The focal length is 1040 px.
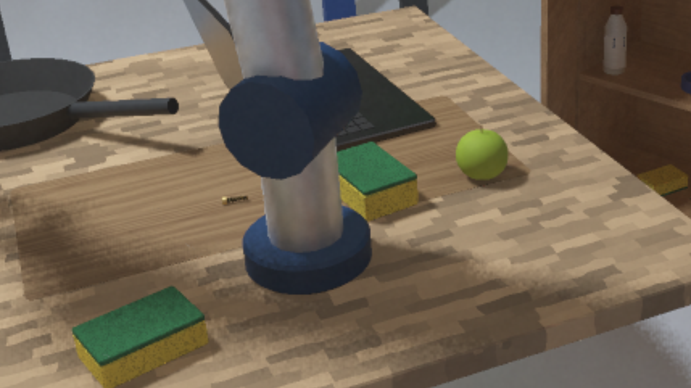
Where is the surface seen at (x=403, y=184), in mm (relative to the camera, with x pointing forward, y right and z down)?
(1170, 65, -11)

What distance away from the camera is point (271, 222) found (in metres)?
1.063

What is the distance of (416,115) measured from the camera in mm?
1375

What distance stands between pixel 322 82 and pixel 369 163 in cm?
23.2

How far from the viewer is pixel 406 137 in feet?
4.414

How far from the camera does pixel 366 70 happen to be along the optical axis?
1523 mm

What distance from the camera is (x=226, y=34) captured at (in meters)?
1.232

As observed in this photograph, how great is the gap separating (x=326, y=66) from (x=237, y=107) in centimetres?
9.5

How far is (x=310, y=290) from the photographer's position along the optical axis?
104.9 centimetres

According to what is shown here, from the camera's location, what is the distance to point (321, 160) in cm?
101.8

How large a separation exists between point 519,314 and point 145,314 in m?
0.352

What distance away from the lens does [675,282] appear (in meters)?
1.017

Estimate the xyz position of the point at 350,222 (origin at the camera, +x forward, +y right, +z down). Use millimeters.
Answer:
(1102, 5, 30)
